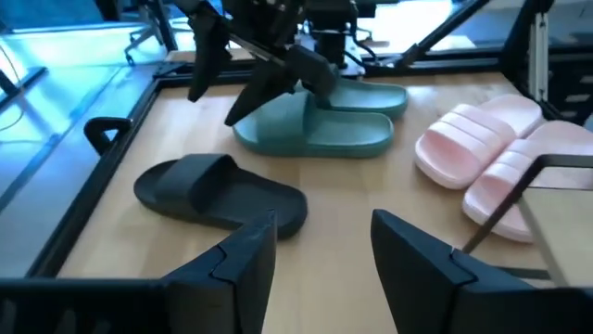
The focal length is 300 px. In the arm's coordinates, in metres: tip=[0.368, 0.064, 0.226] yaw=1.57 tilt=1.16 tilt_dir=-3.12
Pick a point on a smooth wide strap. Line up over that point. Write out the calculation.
Smooth wide strap: at (188, 185)
Going straight down, the gripper lands: below the image
Gap right in the image ≈ -0.157 m
Gap up in the image ≈ 0.187 m
Image right, in the arm's axes = (cos(yaw), sin(yaw)) = (cos(1.57), sin(1.57)) = (0.001, 1.000)
Image up, in the arm's axes = (-sin(yaw), cos(yaw)) = (-1.000, 0.001)
Move = gap right × image right + gap up × image up = -0.157 × (0.001, 1.000) + 0.187 × (-1.000, 0.001) = (-0.187, -0.157) m
Target = tip + move = (0.368, 0.064) + (-0.187, -0.157) = (0.181, -0.093) m
Length of the move = √((-0.187)² + (-0.157)²) = 0.244 m
Lined up to begin with (within 0.02 m)? 0.244 ≥ 0.02, so no
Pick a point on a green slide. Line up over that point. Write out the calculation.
Green slide: at (289, 129)
Going straight down, the gripper lands: below the image
Gap right in the image ≈ -0.036 m
Gap up in the image ≈ 0.299 m
Image right, in the arm's axes = (cos(yaw), sin(yaw)) = (cos(1.57), sin(1.57)) = (0.001, 1.000)
Image up, in the arm's axes = (-sin(yaw), cos(yaw)) = (-1.000, 0.001)
Move = gap right × image right + gap up × image up = -0.036 × (0.001, 1.000) + 0.299 × (-1.000, 0.001) = (-0.299, -0.036) m
Target = tip + move = (0.368, 0.064) + (-0.299, -0.036) = (0.069, 0.028) m
Length of the move = √((-0.299)² + (-0.036)²) = 0.301 m
Lined up to begin with (within 0.02 m)? 0.301 ≥ 0.02, so no
